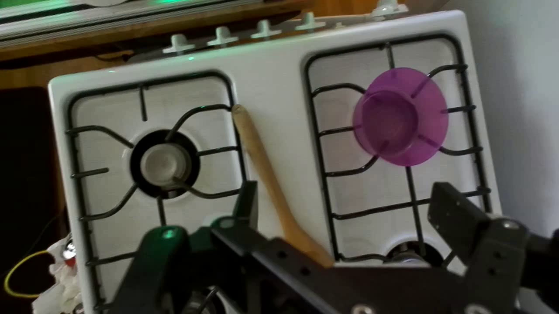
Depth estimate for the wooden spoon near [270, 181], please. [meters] 0.44 m
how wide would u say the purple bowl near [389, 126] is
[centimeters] 12 cm
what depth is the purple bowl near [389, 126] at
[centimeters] 44 cm
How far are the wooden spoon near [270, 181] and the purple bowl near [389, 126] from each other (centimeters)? 18 cm
